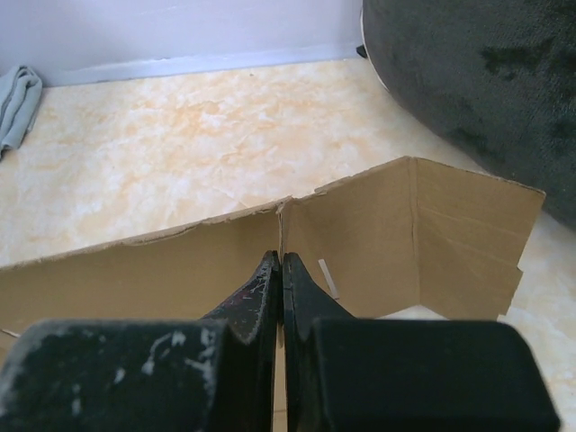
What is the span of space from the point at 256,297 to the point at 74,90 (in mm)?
718

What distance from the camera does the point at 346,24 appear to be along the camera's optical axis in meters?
0.498

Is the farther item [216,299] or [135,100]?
[135,100]

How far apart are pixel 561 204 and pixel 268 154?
1.028 ft

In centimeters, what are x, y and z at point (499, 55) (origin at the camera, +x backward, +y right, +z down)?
(-23.3, 14.1, -10.9)

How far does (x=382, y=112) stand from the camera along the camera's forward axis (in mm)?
448

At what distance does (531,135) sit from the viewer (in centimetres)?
24.5

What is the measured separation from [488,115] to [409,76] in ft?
0.270

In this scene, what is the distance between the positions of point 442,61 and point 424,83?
0.095 ft

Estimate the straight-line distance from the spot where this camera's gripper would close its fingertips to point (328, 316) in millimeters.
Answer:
66

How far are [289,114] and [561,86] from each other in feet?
1.064

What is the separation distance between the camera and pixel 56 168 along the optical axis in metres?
0.553

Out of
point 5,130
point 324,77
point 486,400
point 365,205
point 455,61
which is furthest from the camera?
point 5,130

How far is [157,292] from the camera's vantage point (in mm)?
221

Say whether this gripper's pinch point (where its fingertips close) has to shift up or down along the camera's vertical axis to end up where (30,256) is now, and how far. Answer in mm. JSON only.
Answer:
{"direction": "down", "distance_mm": 31}

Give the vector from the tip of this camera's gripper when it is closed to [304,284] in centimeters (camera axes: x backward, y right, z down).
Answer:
(4.1, 0.9, 0.0)

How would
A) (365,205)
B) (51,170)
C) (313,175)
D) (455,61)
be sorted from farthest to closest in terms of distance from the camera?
(51,170) → (313,175) → (455,61) → (365,205)

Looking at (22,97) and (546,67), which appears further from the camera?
(22,97)

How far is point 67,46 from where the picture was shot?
0.623 m

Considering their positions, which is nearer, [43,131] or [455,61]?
[455,61]

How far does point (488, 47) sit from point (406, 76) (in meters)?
0.090

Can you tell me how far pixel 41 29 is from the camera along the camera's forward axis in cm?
59.6

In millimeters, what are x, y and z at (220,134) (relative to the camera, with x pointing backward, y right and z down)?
(-501, -96, -120)

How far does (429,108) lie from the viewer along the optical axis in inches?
12.57

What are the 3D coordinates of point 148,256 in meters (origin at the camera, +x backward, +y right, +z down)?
(-0.205, -0.081, 0.022)

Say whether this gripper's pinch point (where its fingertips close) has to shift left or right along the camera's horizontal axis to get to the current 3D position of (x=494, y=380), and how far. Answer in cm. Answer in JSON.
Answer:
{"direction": "right", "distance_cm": 2.2}

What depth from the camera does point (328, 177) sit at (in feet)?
1.386
